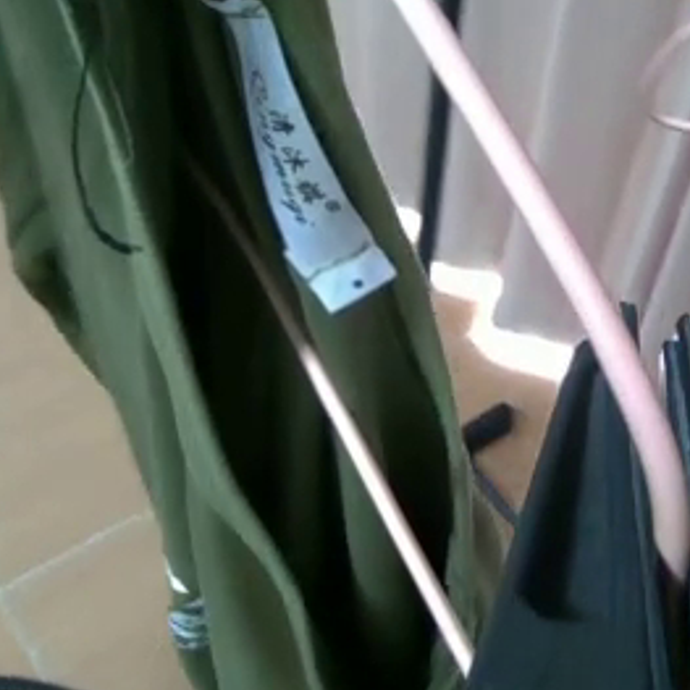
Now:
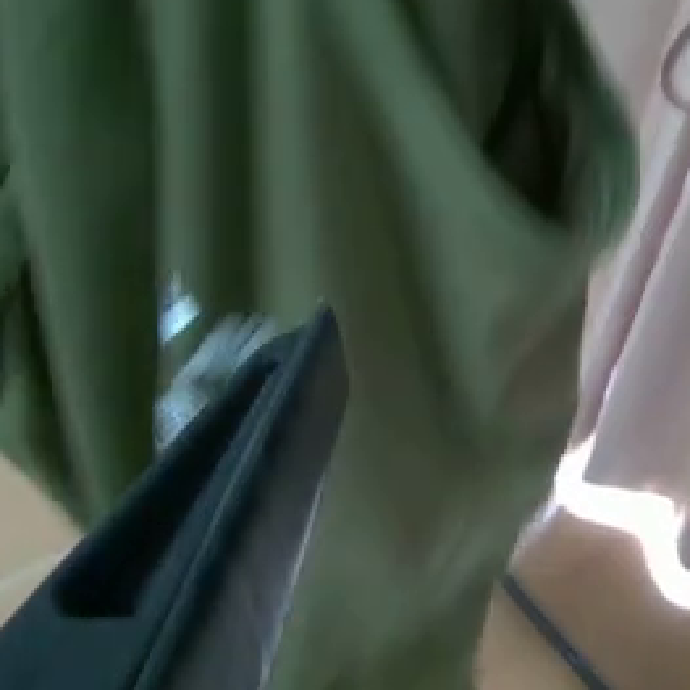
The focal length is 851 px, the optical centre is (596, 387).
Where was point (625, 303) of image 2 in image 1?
[644, 273]
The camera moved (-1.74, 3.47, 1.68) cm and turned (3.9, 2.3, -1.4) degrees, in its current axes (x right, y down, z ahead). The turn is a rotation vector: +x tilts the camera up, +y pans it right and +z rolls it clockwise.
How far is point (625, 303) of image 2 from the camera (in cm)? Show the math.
Same point in image 1: (644, 273)
Lens distortion: small
Corrected for the turn = (644, 273) rotated by (-3.9, -2.3, 1.4) degrees = (612, 332)
Shift in y = 332 − 303 = 29 px
Pixels from centre = 332 − 387 = -55 px
Depth = (focal length × move down − pixels from centre × move ahead) / shift = (851 × 3.47 − (-55) × 1.68) / 29 = (2952.97 − (-92.4)) / 29 = 3045.37 / 29 = 105.0 cm
